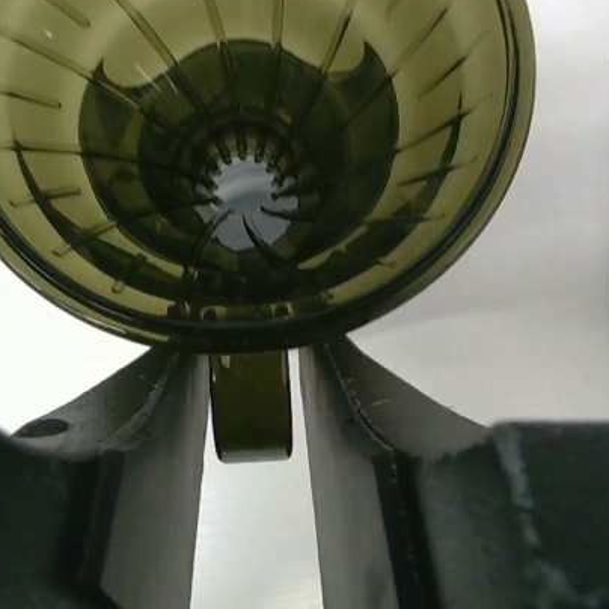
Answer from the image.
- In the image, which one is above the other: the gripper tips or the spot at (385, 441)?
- In the image, the gripper tips are above the spot at (385, 441).
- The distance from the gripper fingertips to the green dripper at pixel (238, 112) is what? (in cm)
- It's 6.0 cm.
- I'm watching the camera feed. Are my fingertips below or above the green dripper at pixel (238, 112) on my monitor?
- In the image, the fingertips are below the green dripper at pixel (238, 112).
